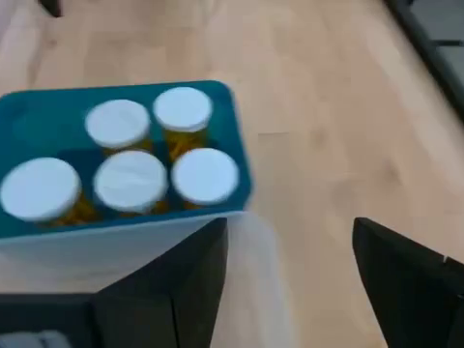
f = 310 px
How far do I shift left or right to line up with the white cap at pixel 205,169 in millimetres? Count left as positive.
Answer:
+49
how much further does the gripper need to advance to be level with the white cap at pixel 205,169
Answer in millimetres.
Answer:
114
